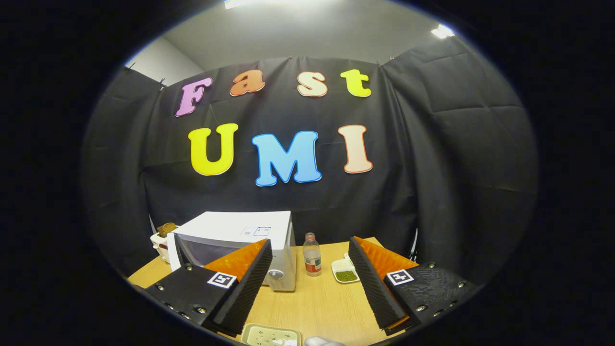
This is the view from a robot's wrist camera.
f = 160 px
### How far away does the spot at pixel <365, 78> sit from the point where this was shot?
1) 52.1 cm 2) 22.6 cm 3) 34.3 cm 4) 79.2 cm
4

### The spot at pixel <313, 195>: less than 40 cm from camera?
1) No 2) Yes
1

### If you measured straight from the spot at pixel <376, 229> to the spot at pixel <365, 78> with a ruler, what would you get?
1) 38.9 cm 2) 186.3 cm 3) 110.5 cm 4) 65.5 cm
3

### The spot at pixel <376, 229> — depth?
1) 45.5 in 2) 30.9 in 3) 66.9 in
2

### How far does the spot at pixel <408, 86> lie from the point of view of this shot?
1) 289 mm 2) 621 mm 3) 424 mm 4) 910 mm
2

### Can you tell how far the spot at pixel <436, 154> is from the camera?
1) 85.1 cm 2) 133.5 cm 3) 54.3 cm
3

